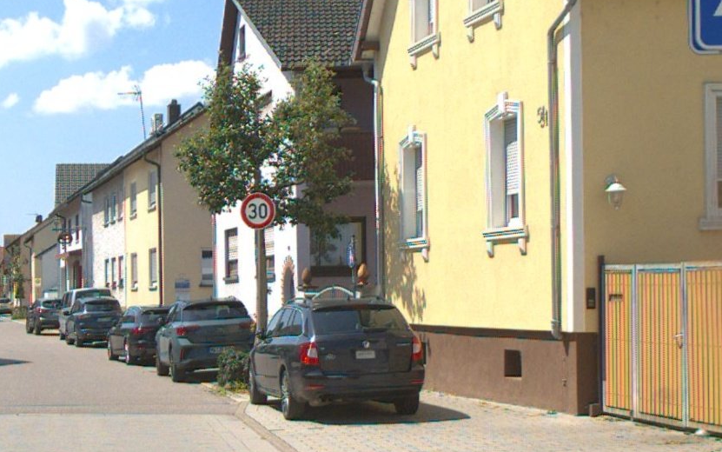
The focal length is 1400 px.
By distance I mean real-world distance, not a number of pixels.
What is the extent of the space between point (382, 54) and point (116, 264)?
37.1 metres

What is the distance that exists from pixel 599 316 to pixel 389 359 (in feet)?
8.55

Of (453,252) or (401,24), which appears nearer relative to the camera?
(453,252)

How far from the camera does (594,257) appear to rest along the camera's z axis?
691 inches

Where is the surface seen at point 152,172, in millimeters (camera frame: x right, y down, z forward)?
(-7602, -1886, 50843)

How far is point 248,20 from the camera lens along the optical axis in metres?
34.2

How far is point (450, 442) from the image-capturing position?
1502 cm

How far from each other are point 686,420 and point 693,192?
11.0ft

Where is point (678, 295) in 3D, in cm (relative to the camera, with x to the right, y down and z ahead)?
(345, 74, 1586)

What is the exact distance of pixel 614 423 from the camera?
16574 mm

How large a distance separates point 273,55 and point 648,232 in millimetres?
15301

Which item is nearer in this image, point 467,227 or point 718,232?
point 718,232

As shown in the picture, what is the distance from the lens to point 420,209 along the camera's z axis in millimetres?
23421

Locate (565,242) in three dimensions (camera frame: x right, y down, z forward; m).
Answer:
(2.51, 0.21, 17.76)

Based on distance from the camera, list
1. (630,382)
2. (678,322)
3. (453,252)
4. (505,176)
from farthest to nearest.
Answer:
1. (453,252)
2. (505,176)
3. (630,382)
4. (678,322)

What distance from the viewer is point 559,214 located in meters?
17.9

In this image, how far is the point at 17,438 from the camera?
15.9 m

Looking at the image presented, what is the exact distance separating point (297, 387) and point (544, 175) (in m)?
4.12

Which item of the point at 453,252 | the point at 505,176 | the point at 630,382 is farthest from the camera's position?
the point at 453,252

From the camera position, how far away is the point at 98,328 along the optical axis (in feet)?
156

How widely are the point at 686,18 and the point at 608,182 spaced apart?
12.3 metres

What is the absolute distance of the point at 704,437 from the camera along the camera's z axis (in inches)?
584

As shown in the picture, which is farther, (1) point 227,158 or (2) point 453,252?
(1) point 227,158
